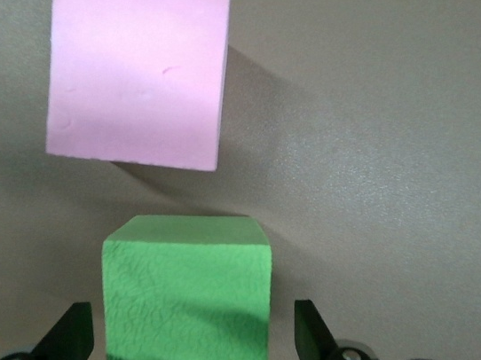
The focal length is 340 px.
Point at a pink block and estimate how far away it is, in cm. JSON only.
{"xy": [140, 77], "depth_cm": 11.6}
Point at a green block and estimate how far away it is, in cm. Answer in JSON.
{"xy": [189, 308], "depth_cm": 11.7}
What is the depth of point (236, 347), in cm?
11.7
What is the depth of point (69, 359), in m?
0.125
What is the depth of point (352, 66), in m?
0.171
